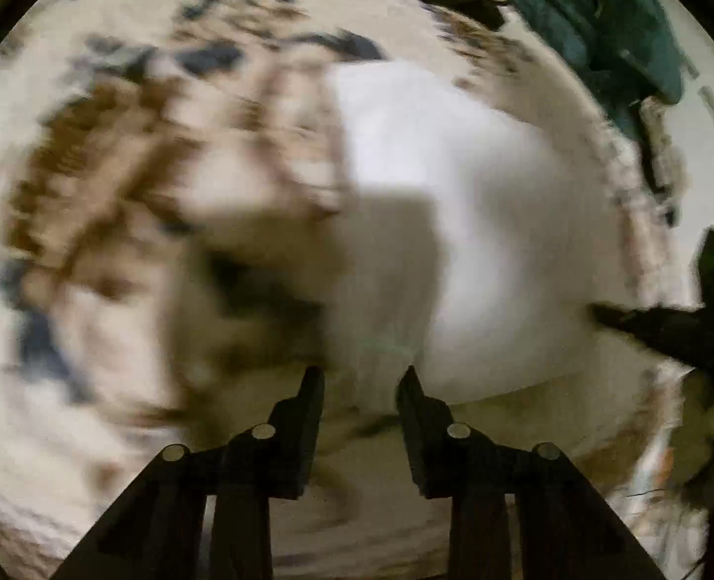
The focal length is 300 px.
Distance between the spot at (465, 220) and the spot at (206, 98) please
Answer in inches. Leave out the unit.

7.3

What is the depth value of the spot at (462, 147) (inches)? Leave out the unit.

7.6

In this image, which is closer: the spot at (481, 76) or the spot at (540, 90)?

spot at (481, 76)

